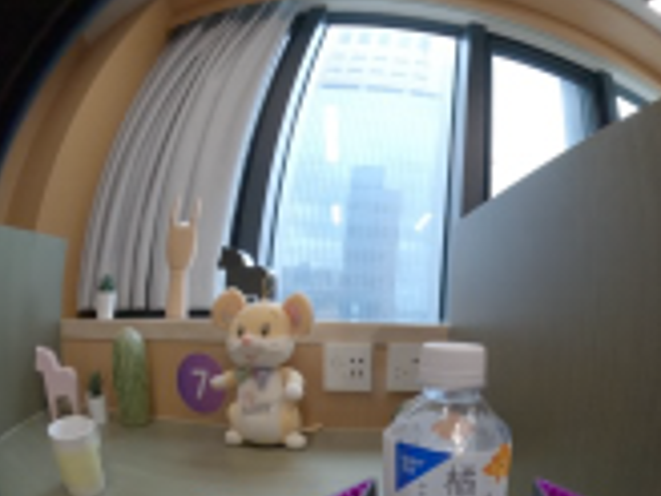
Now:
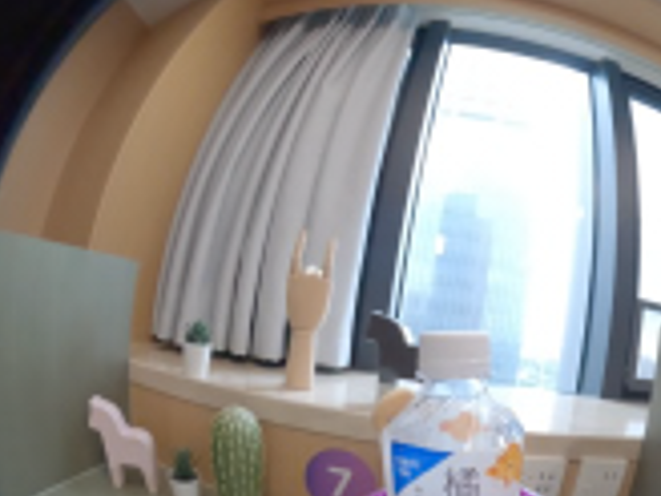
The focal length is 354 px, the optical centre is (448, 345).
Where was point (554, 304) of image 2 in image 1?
[411, 243]
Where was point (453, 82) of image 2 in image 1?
[326, 59]
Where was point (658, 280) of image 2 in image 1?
hidden
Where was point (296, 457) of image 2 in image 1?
[169, 366]
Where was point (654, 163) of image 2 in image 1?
[516, 111]
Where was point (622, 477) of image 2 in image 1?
hidden
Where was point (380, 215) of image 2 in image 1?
[251, 179]
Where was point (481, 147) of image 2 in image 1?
[344, 111]
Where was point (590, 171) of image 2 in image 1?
[448, 123]
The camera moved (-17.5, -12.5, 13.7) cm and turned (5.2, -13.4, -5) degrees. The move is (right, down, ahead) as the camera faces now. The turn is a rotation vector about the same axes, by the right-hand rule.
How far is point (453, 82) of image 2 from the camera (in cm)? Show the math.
Match in image 1: (326, 59)
Lens distortion: too large to triangulate
Depth by eye ≈ 110.5 cm
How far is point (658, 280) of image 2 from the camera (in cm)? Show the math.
Match in image 1: hidden, so can't triangulate
Depth by eye ≈ 117.2 cm
